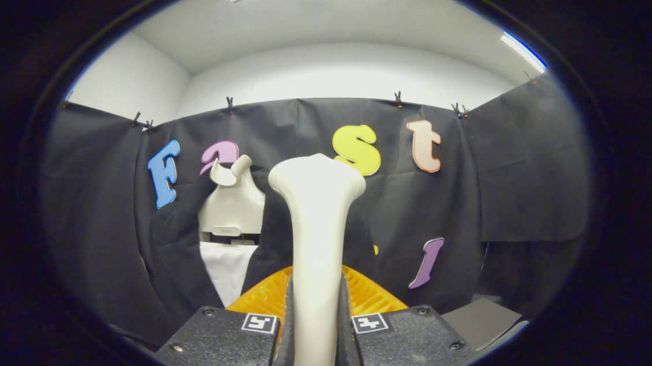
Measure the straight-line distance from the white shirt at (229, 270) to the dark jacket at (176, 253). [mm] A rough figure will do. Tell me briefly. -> Just about 91mm.
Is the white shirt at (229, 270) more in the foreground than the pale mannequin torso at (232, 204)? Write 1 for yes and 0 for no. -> 1
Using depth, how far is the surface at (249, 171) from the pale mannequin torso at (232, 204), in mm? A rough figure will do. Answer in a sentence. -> It comes to 68mm.
